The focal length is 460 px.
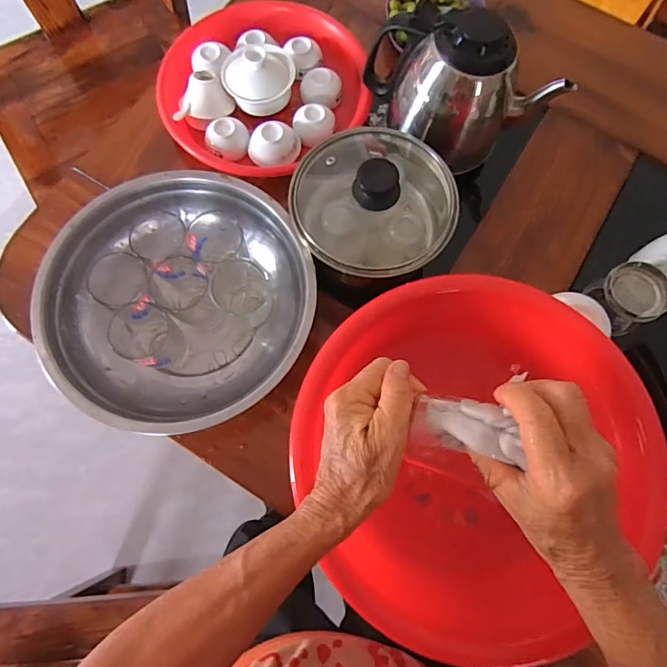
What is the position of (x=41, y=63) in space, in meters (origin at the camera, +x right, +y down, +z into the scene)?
(-0.662, -0.612, 1.031)

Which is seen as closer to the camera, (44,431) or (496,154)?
(496,154)

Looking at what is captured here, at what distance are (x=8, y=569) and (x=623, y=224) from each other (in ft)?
4.747

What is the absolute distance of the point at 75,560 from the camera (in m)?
1.106

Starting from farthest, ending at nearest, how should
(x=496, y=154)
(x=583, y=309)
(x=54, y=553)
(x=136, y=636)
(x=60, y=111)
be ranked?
(x=54, y=553) > (x=60, y=111) > (x=496, y=154) > (x=583, y=309) > (x=136, y=636)

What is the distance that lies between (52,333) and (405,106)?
434 mm

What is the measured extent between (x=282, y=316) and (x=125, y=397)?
0.569 feet

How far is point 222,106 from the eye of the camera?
0.554 meters

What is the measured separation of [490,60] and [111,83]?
95.7 centimetres

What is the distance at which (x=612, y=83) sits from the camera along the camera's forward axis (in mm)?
604

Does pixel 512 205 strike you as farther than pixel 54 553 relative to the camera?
No

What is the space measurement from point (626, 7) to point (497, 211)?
1.283 meters

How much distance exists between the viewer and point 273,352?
46.7cm

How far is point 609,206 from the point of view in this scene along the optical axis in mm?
543

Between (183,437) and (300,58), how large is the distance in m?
0.483

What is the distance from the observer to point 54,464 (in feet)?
3.779

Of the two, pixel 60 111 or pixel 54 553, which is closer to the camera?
pixel 60 111

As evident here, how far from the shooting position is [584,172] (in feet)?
1.807

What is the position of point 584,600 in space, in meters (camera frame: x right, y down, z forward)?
(0.146, 0.155, 0.264)

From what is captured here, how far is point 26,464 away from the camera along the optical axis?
1.152 meters

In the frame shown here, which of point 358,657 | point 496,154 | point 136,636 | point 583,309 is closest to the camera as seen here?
point 136,636

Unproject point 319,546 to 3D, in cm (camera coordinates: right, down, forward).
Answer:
(-0.9, 13.1, 27.9)

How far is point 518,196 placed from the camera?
0.541 meters
